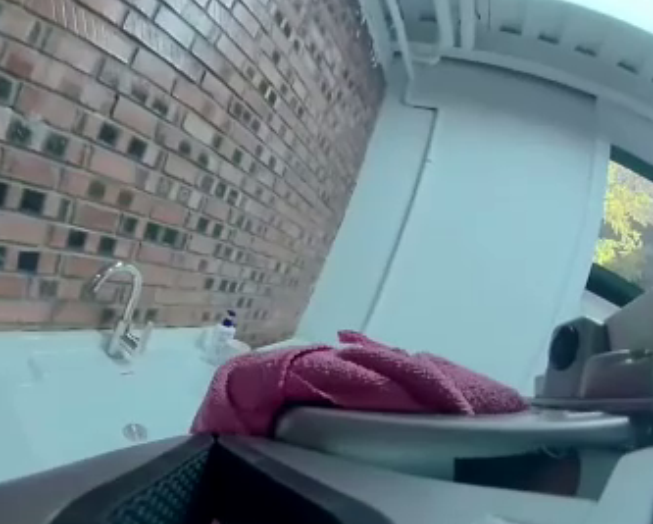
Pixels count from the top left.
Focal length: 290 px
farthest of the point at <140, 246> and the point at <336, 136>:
the point at <336, 136>
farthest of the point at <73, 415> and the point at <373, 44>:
the point at <373, 44>
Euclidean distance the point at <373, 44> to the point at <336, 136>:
0.69 m
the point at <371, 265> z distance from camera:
1.79 m
